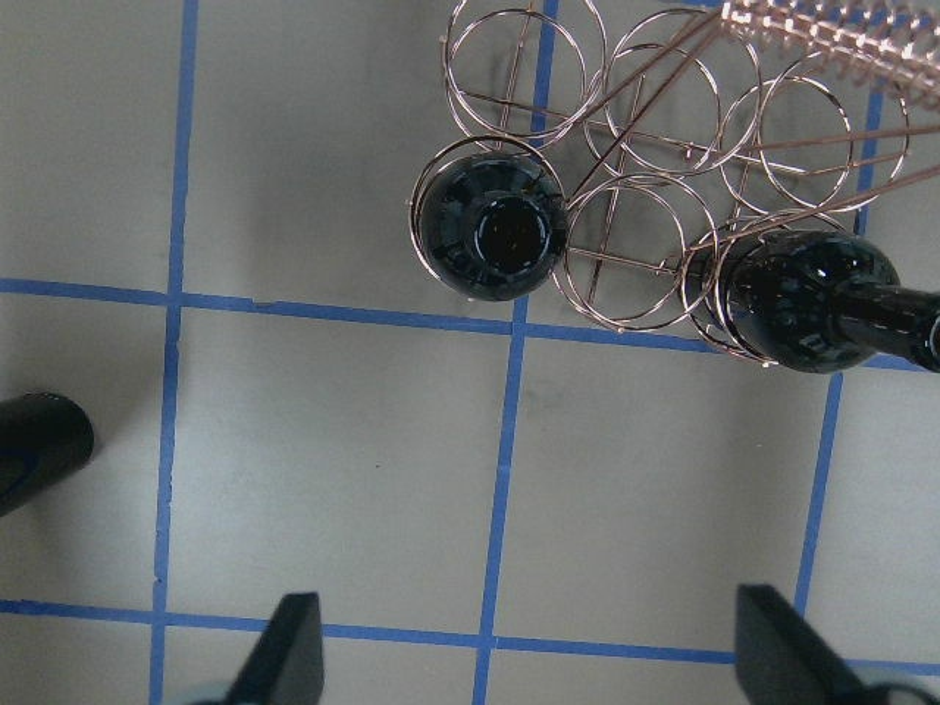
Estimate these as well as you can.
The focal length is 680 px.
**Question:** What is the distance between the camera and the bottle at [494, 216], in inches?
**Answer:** Looking through the camera, the bottle at [494, 216] is about 8.8 inches away.

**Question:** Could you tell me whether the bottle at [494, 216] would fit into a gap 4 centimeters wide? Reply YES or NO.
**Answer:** NO

